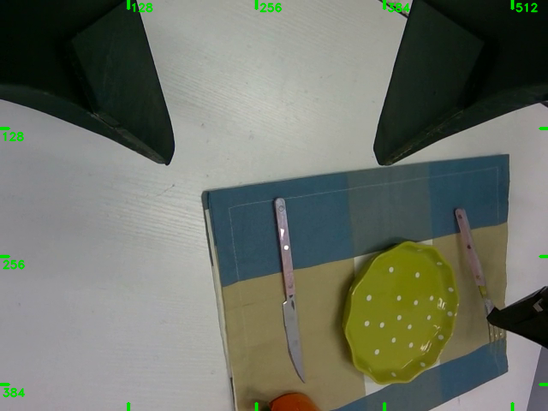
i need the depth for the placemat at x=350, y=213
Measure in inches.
16.6 inches.

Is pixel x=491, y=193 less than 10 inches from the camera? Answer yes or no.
No.

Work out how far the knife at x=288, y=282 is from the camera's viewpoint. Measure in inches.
15.5 inches.

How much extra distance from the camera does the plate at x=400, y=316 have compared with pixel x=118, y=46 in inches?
14.4 inches.

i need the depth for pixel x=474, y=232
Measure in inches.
20.2 inches.

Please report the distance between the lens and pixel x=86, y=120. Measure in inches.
3.5 inches.

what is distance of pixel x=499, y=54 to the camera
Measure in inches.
2.7 inches.

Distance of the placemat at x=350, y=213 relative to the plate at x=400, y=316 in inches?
6.5 inches.

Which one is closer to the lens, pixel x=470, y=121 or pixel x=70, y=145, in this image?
Pixel x=470, y=121.

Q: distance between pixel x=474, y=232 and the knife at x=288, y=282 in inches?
12.5 inches.

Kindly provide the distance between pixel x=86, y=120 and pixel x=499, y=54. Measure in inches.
3.9 inches.

